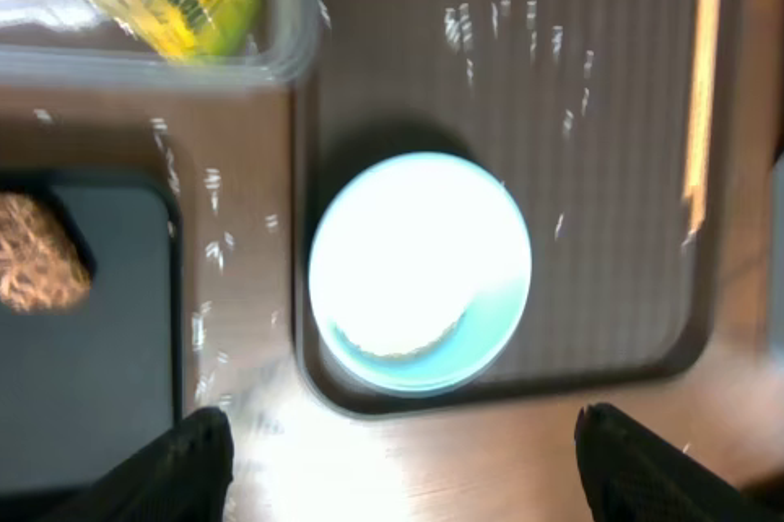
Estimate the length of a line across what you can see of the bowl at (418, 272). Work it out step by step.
Real size ≈ 12.6 cm
Edges: (419, 152), (419, 395)
Apparent size = 395 - 152 = 243 px
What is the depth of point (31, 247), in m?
0.24
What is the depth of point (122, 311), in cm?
27.2
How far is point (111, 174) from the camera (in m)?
0.26
